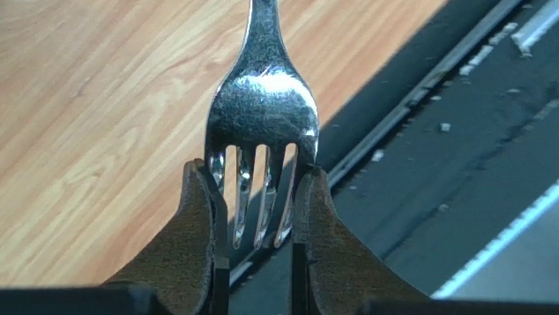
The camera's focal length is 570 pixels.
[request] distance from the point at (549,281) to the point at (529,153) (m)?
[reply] 0.120m.
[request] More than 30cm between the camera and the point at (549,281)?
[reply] Yep.
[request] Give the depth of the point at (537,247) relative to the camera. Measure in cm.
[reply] 41.4cm.
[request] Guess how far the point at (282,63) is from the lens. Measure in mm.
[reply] 124mm.
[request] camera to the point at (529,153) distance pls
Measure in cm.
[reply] 37.0cm.
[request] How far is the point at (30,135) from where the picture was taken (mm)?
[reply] 297mm.
